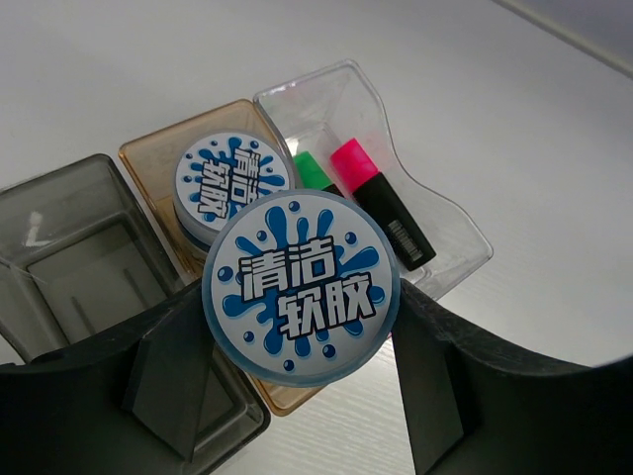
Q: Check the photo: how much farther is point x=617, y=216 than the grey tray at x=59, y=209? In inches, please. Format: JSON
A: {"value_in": 6.6}
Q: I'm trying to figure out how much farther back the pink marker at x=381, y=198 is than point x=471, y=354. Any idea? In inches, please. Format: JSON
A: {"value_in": 8.1}
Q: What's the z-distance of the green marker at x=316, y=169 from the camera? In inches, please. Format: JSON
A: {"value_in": 11.0}
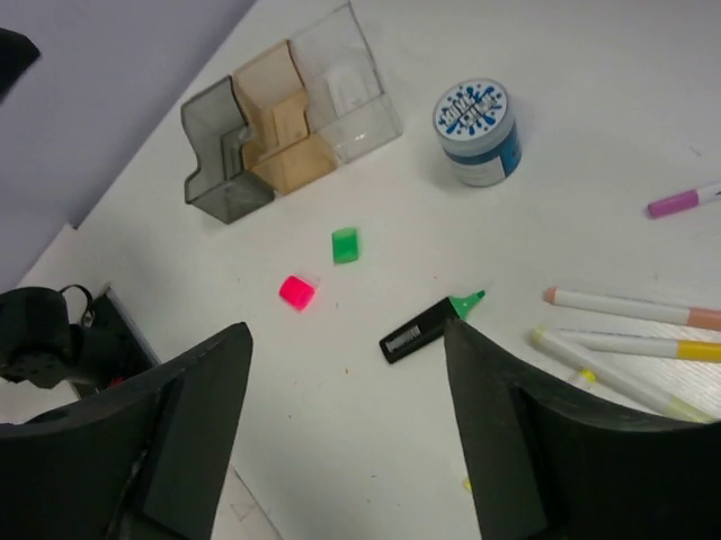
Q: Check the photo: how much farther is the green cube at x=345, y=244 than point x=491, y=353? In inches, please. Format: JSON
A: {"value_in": 13.0}
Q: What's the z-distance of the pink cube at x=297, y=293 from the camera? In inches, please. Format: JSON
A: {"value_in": 17.5}
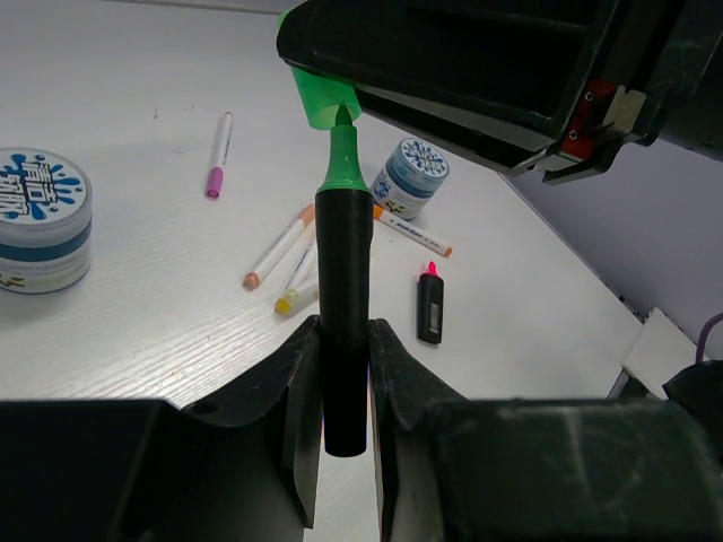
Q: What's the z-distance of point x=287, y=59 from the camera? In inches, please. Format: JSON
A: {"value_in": 4.8}
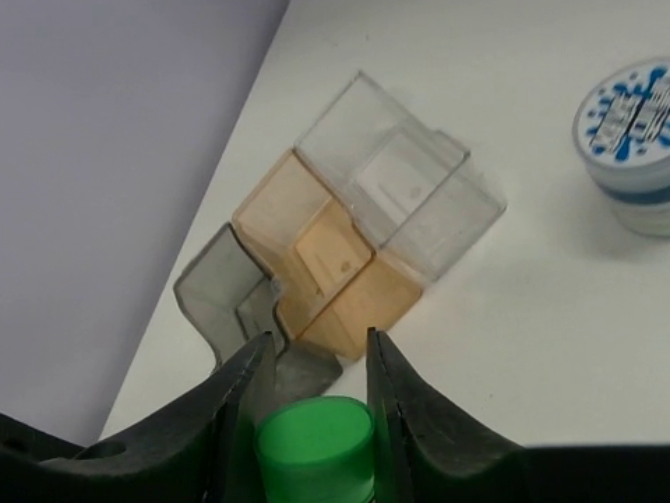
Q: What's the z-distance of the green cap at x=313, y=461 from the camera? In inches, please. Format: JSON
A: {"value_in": 4.5}
